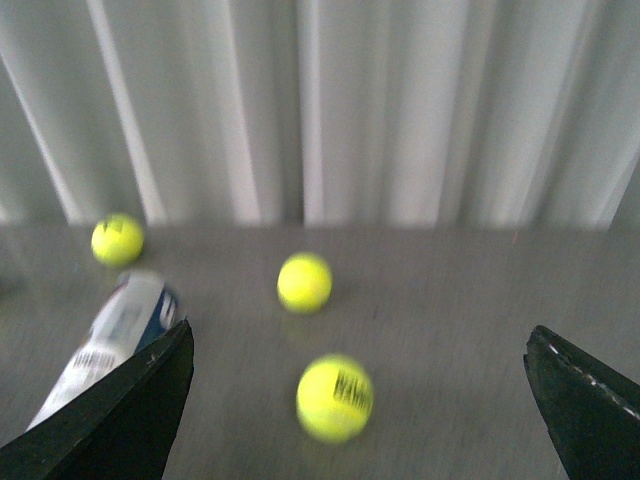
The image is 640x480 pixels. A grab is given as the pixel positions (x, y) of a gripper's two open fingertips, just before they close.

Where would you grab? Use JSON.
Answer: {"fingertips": [[273, 295], [336, 277]]}

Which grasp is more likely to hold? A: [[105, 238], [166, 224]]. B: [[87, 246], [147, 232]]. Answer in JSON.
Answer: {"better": "B", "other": "finger_hits_object"}

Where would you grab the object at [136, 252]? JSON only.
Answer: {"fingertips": [[89, 254], [148, 230]]}

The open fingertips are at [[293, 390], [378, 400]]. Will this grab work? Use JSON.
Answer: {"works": true}

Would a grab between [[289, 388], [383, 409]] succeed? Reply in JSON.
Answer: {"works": true}

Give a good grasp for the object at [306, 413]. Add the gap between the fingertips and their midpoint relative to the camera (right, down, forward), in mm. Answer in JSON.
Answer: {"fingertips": [[286, 399], [383, 403]], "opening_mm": 86, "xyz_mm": [13, 140, 355]}

